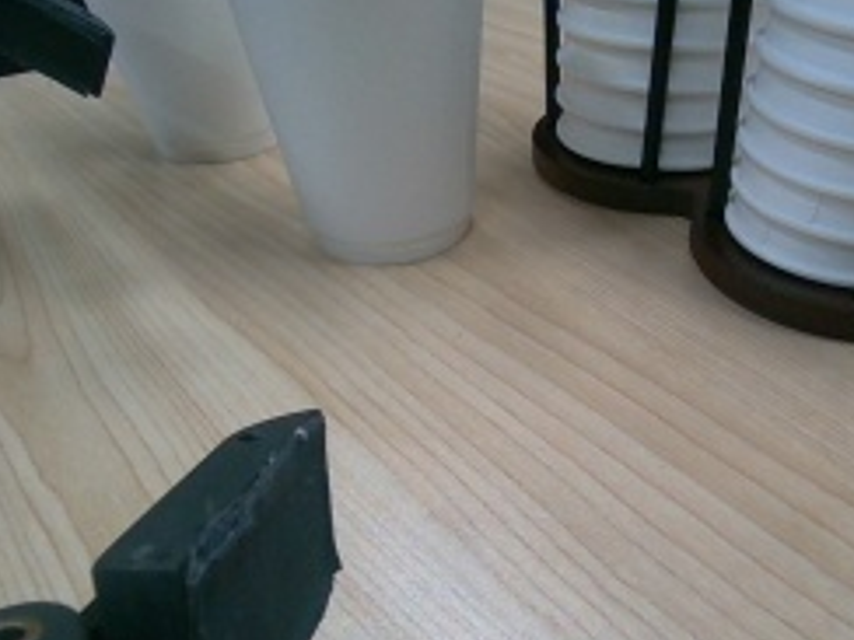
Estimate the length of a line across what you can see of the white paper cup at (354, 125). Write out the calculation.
Actual size ~ 6.4 cm
Opposite edges: (274, 125), (474, 125)
Size in the image = 474 - 274 = 200 px
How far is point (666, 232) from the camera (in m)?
0.285
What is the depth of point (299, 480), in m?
0.085
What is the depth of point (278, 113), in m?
0.240
